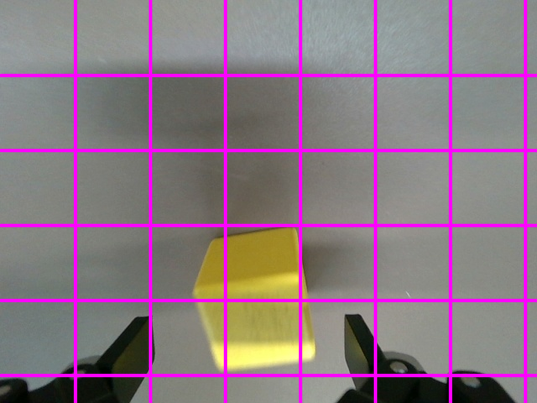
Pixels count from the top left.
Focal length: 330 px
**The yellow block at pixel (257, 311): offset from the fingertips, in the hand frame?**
right by 0.00m, up by 0.01m and back by 0.02m

